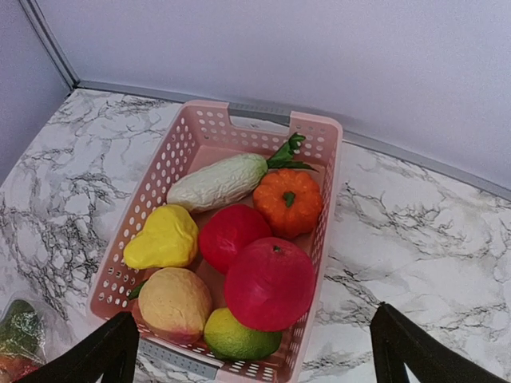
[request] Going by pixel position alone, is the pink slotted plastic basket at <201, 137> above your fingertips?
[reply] Yes.
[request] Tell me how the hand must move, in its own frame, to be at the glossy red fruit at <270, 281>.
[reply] 1.3 cm to the right, 5.8 cm down, 8.2 cm forward.
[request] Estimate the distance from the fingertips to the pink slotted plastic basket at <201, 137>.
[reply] 33.6 cm.
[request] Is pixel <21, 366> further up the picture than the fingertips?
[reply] No.
